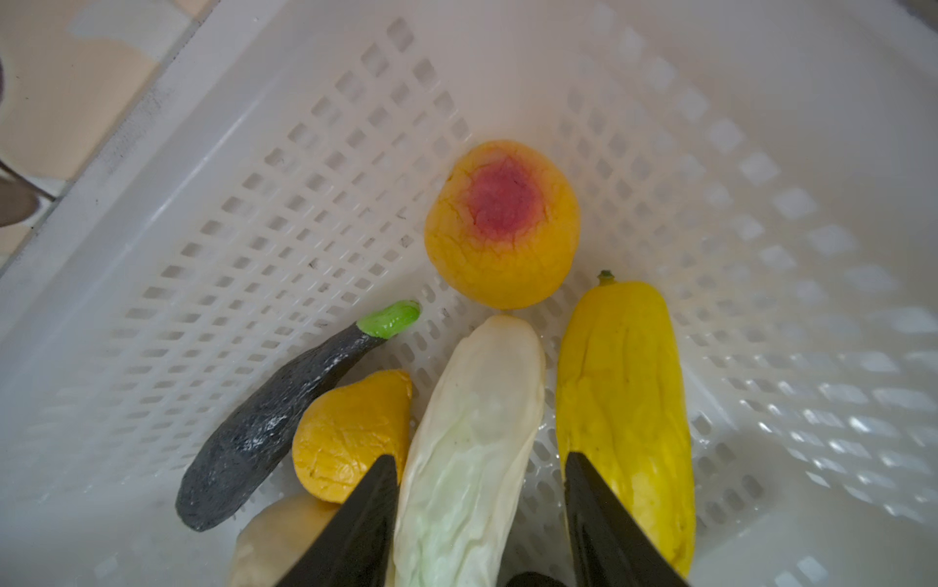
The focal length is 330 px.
### Which side of the orange at pixel (353, 426), right or left in the camera view, faces away from the yellow-orange fruit at pixel (503, 218)?
left

### If you edit the photo so the orange at pixel (353, 426) and the yellow-orange fruit at pixel (503, 218) trade places, would the orange at pixel (353, 426) then be on the right or left of the yellow-orange fruit at pixel (503, 218)?
right

